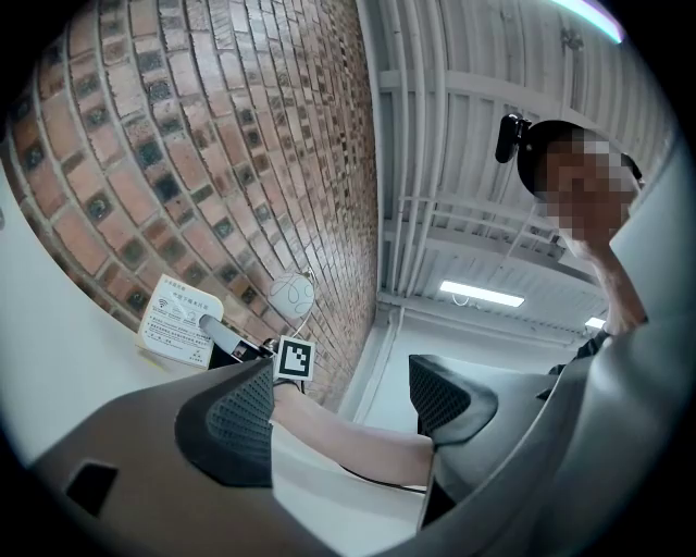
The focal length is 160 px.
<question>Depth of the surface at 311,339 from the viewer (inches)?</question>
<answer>Looks like 34.9 in.</answer>
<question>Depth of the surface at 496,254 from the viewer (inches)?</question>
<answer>Looks like 62.7 in.</answer>
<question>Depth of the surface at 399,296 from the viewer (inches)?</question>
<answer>Looks like 110.0 in.</answer>
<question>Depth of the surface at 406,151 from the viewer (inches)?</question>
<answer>Looks like 45.4 in.</answer>
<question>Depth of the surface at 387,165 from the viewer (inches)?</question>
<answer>Looks like 66.6 in.</answer>
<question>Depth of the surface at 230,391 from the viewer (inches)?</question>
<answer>Looks like 2.3 in.</answer>
